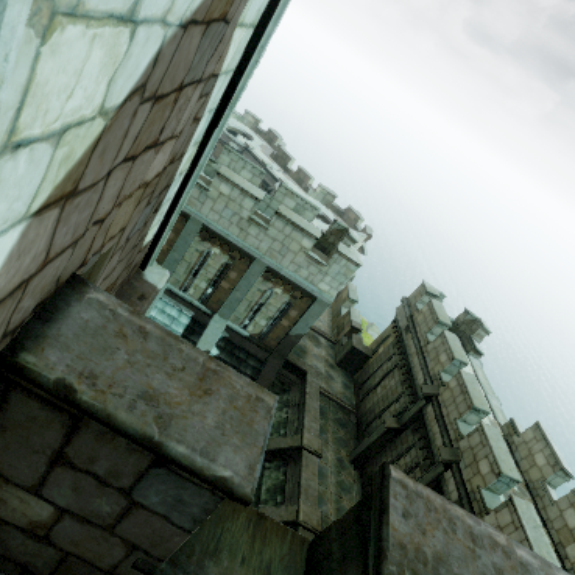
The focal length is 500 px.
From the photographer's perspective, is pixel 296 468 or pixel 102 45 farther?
pixel 296 468

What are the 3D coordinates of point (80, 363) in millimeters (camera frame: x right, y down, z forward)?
(-943, 346, 2126)

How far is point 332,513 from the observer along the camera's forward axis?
1801 centimetres

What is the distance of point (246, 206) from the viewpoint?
66.6ft

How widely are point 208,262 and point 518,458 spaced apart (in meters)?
14.2

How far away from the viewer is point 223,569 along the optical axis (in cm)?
271

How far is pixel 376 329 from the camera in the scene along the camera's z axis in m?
66.5

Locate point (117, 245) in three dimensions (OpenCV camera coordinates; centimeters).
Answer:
(-118, -28, 333)

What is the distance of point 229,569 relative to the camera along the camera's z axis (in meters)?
2.73

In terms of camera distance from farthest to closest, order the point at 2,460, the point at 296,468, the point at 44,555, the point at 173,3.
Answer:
the point at 296,468 > the point at 44,555 > the point at 2,460 > the point at 173,3

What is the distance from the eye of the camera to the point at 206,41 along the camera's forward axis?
249 centimetres

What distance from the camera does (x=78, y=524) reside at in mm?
2404

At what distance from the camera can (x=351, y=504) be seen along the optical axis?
19.1 m

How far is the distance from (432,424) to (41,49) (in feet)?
63.3

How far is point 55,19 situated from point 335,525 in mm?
2952

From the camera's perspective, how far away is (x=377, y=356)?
26.3 metres

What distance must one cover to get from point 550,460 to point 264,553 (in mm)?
18035

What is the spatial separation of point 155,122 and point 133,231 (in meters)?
1.50

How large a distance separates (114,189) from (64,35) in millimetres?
1304

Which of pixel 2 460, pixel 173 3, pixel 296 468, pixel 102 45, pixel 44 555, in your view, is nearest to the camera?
pixel 102 45

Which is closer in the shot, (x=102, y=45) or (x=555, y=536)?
(x=102, y=45)

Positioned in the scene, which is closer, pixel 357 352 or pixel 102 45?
pixel 102 45

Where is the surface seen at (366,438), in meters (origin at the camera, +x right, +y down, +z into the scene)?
(3.21, 6.40, 21.11)
